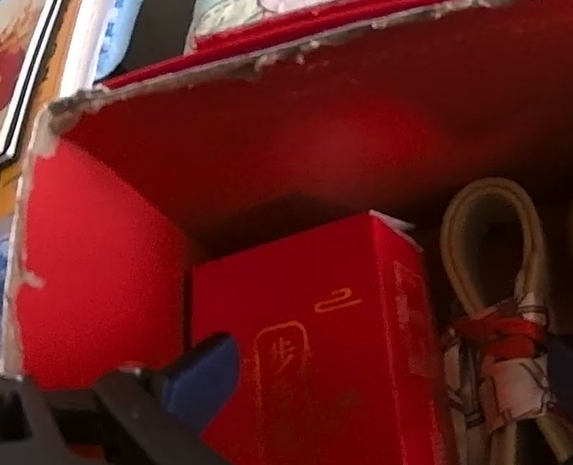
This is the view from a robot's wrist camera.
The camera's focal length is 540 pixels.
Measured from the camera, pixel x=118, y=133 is 6 in away.
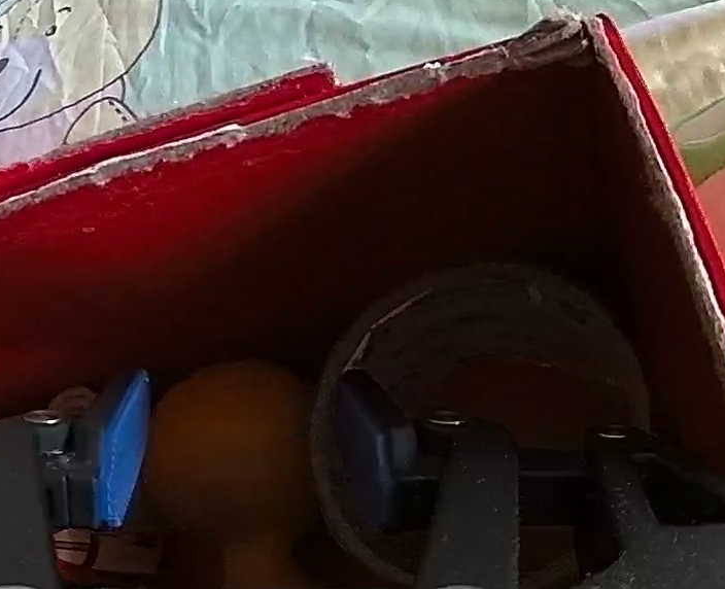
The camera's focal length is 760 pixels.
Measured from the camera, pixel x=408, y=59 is 12 in away.
